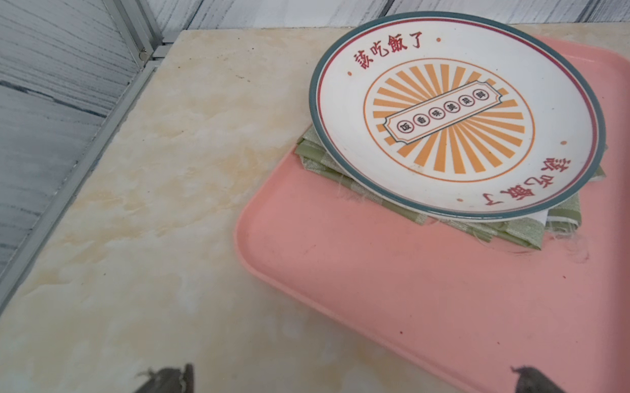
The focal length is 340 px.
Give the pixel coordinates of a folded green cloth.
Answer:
(460,225)

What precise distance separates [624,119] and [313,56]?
266 mm

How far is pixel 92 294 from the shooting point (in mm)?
215

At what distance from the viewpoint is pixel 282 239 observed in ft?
0.715

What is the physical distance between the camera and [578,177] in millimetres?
192

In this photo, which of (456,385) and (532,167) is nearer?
(456,385)

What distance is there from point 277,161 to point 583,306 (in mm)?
207

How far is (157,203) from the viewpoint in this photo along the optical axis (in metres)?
0.249

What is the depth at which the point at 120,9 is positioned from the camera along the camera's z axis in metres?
0.369

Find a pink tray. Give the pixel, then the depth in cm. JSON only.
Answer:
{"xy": [445, 310], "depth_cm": 18.3}

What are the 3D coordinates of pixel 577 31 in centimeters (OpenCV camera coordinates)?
(26.9, -15.9, 32.7)

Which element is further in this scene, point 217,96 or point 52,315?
point 217,96

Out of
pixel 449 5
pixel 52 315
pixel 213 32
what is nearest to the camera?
pixel 52 315

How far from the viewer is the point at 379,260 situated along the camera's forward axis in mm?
203

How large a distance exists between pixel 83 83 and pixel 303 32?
0.749 ft

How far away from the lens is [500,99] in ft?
0.818

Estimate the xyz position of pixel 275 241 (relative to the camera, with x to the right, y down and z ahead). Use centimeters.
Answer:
(-2.4, 2.7, 21.8)

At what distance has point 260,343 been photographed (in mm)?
186

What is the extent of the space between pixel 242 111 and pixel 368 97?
0.366 feet
